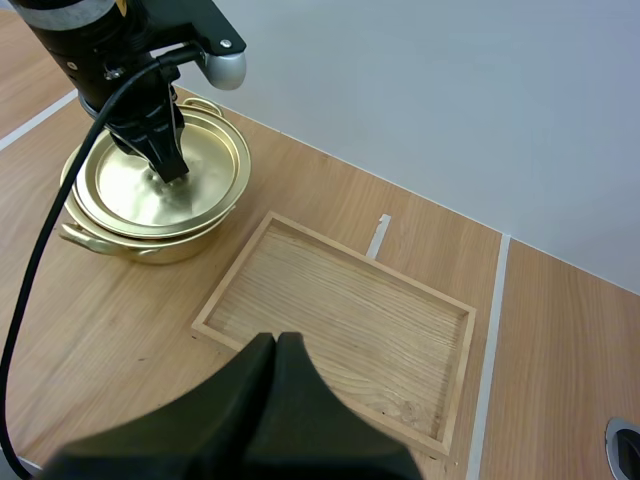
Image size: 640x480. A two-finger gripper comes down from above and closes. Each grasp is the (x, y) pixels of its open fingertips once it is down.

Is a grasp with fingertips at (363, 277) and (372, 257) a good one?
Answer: Yes

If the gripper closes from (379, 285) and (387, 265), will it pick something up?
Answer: Yes

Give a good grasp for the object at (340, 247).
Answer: [[358, 241], [359, 285]]

